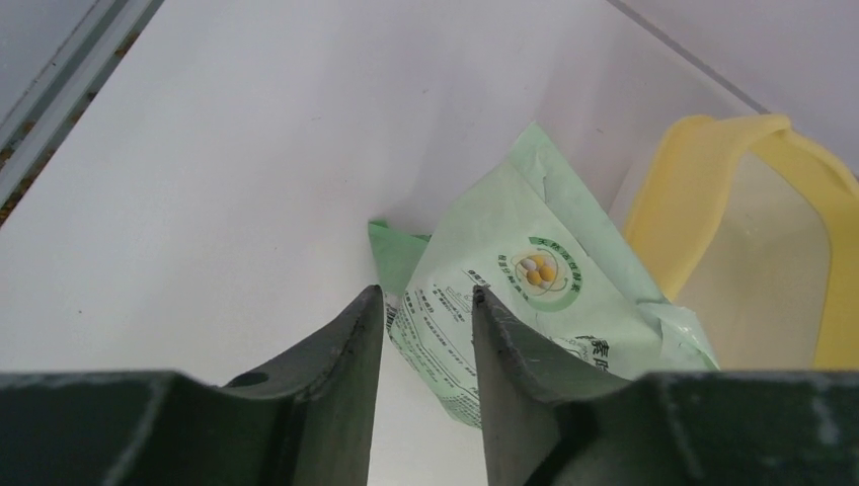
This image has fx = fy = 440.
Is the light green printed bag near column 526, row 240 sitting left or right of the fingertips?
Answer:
Right
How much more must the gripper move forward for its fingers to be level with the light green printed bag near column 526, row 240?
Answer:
66 millimeters
